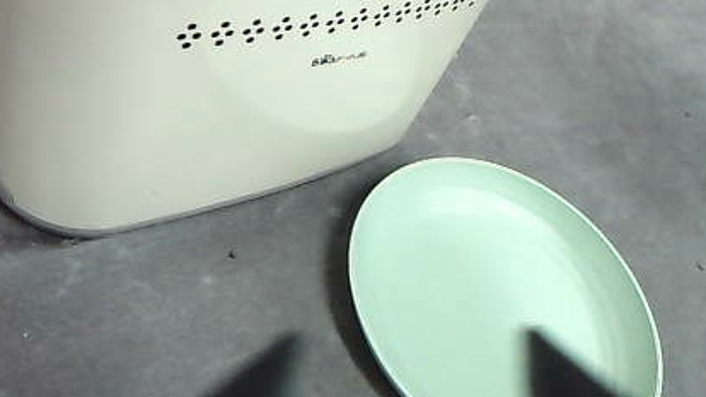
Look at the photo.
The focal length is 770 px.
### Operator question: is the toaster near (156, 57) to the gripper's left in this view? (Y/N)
Y.

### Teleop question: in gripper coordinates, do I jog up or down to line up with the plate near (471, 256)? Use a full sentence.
For pointing at the plate near (471, 256), the required vertical shift in the gripper's frame is down.

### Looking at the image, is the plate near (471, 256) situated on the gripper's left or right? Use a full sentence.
In the photo, the plate near (471, 256) is found to the right of the gripper.

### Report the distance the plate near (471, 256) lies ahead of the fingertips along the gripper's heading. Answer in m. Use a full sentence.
The remaining forward travel before the fingers are even with the plate near (471, 256) is 0.327 m.

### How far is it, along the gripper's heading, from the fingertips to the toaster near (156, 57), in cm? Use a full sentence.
Counting only the direction the gripper points, the toaster near (156, 57) is ahead of the jaw tips by 17.7 cm.

